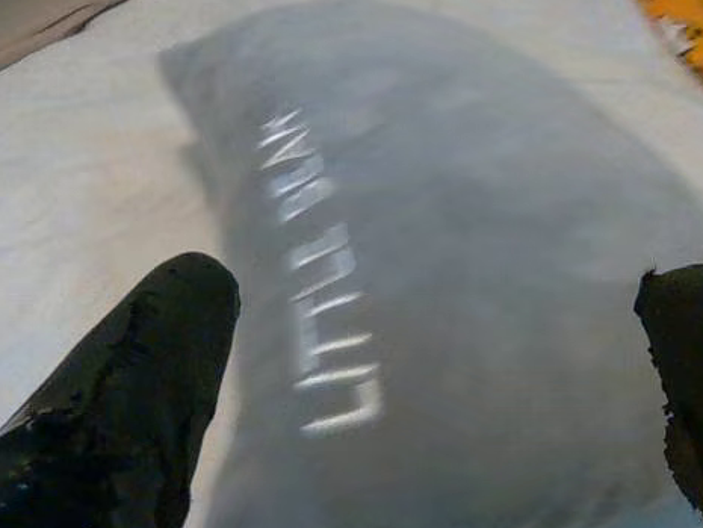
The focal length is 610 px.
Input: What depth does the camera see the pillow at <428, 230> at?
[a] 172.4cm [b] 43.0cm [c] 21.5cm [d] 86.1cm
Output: c
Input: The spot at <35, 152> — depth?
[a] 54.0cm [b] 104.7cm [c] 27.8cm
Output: a
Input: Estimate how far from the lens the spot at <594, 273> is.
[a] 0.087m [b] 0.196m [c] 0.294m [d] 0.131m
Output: b
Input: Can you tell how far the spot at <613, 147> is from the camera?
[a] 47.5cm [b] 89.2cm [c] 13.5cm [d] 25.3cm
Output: d
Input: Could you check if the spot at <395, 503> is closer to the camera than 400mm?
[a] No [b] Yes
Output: b
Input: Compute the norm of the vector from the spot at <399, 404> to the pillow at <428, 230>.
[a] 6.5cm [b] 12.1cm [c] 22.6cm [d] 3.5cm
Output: a
